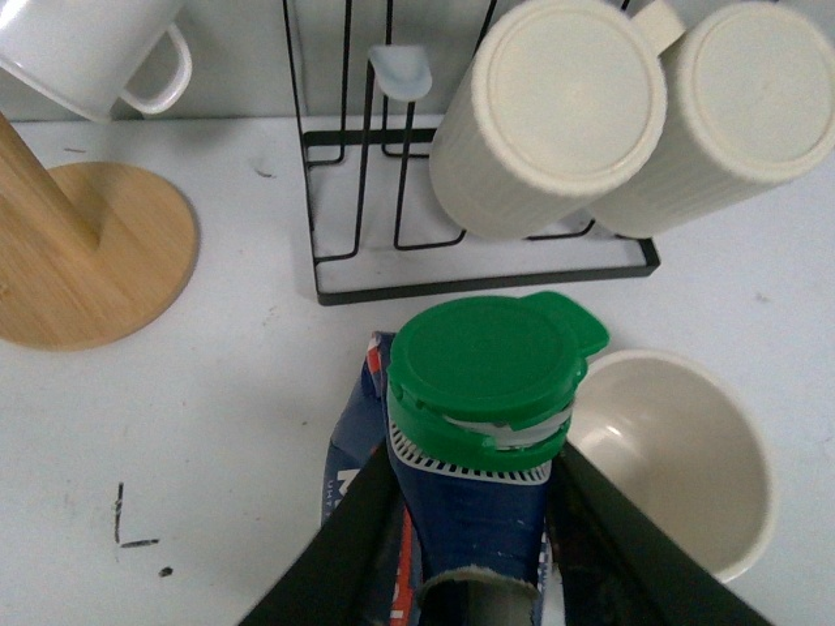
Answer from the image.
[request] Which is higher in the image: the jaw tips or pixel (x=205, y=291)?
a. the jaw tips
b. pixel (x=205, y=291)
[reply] b
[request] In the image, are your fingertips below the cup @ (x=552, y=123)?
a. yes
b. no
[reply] a
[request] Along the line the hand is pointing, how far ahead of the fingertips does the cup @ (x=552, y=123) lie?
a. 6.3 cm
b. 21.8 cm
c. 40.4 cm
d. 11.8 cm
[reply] d
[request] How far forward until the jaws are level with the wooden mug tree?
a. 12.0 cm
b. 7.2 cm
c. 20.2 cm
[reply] c
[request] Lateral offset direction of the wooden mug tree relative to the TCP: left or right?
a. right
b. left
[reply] b
